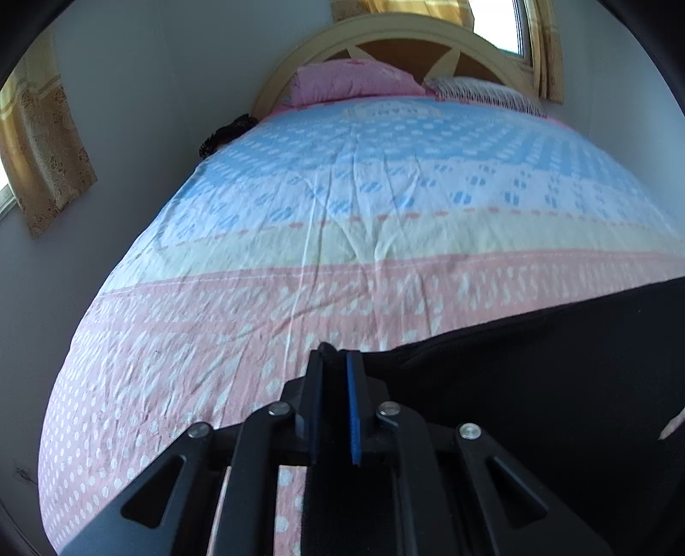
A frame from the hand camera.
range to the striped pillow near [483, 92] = 87.3 cm
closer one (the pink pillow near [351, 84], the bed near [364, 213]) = the bed
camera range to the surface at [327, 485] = 9.6 cm
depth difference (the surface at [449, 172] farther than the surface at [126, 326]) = 10.7 cm
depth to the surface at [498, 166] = 33.1 cm
